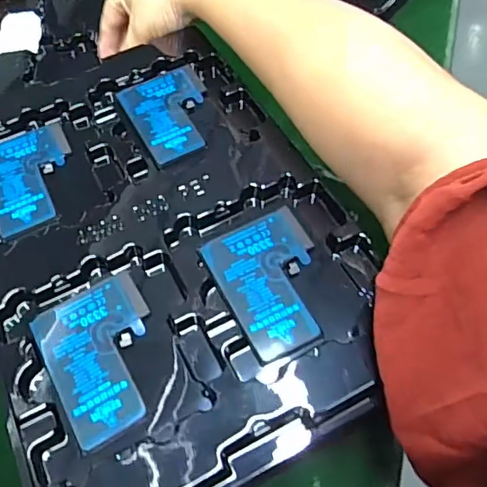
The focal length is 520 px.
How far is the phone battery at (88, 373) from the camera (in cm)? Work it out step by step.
Opposite edges: (78, 294), (134, 425)
True size ≈ 7.4 cm
Apparent size = sqrt((134 - 78)^2 + (425 - 294)^2) = 142 px
Depth = focal length * true size / apparent size = 520 * 7.4 / 142 = 27.1 cm
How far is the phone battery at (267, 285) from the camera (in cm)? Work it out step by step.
Opposite edges: (243, 225), (308, 345)
True size ≈ 7.4 cm
Apparent size = sqrt((308 - 243)^2 + (345 - 225)^2) = 136 px
Depth = focal length * true size / apparent size = 520 * 7.4 / 136 = 28.3 cm
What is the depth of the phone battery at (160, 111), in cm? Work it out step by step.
Opposite edges: (152, 78), (188, 155)
True size ≈ 5.9 cm
Apparent size = sqrt((188 - 152)^2 + (155 - 78)^2) = 85 px
Depth = focal length * true size / apparent size = 520 * 5.9 / 85 = 36.1 cm
